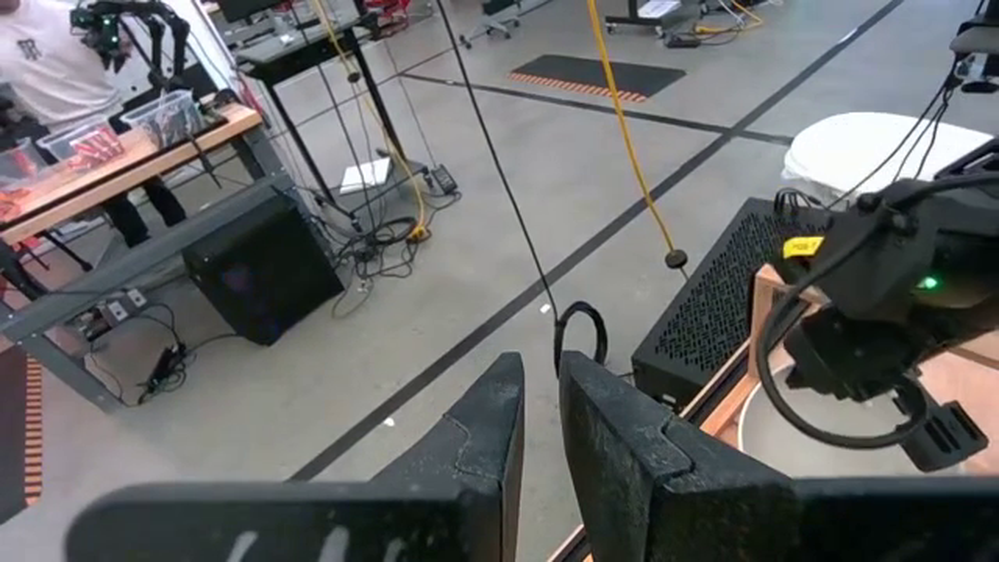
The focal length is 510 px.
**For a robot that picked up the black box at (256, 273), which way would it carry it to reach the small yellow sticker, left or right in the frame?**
right

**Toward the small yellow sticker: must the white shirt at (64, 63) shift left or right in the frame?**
right

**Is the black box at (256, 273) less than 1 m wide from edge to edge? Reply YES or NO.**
YES

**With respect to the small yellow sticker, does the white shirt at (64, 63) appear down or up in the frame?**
up

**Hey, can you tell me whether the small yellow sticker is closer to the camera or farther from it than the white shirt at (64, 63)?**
closer

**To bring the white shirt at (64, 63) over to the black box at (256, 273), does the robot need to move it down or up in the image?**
down

